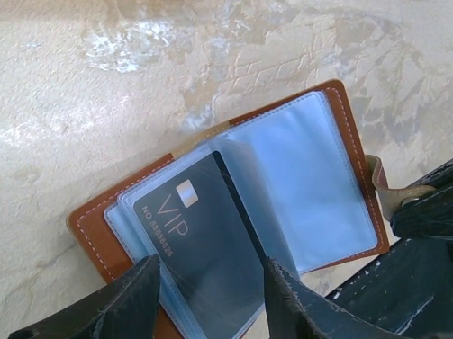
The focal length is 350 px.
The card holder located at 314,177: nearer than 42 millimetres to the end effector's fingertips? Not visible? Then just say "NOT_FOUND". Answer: no
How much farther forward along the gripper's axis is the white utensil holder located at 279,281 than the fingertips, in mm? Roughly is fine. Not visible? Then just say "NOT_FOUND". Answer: NOT_FOUND
